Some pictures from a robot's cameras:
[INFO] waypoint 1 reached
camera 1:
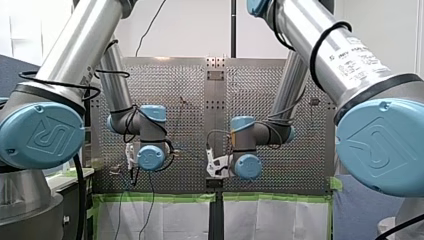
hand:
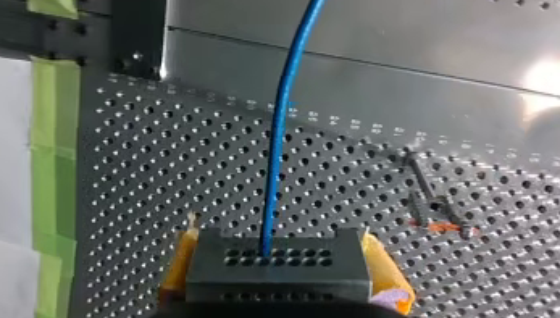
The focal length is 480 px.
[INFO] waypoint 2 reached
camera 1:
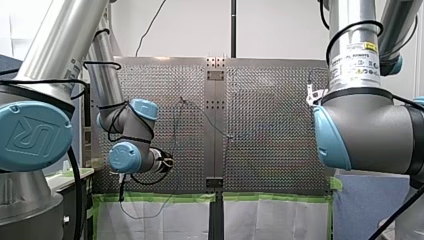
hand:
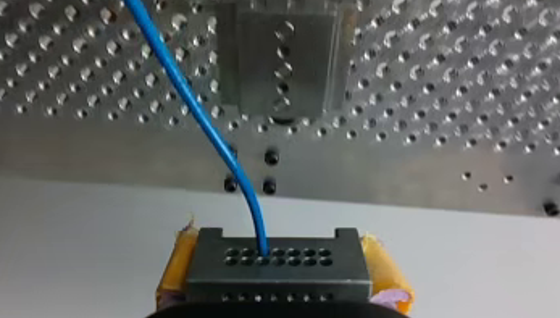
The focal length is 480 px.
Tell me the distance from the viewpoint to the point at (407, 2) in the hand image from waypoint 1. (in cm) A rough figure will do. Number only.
42
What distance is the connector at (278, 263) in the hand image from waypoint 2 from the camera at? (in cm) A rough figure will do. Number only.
11
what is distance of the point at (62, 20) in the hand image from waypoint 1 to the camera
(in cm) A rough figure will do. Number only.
47
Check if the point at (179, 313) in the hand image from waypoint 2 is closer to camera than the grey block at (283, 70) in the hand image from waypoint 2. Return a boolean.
True
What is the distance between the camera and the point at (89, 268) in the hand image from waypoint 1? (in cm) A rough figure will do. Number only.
53
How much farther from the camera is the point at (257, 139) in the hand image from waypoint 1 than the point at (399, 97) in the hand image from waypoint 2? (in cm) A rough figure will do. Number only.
17
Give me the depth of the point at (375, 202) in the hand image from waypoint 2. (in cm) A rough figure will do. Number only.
37
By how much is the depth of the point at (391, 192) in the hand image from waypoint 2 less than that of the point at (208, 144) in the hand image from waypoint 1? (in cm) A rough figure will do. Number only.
11
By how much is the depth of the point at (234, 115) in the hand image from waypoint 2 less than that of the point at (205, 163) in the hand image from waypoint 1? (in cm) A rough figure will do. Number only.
16
